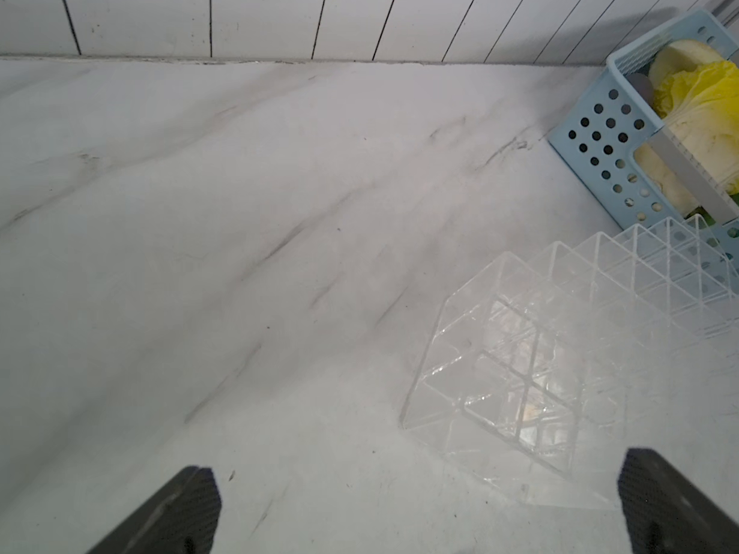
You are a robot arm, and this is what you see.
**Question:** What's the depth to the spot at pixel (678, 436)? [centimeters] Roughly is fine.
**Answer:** 28cm

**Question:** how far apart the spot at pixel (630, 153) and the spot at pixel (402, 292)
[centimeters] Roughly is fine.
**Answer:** 21cm

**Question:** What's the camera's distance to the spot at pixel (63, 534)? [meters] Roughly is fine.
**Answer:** 0.16m

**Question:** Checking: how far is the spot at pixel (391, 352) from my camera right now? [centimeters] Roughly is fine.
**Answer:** 23cm

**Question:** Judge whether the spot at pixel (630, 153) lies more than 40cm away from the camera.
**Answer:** nope

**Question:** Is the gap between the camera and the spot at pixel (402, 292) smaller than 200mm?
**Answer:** nope

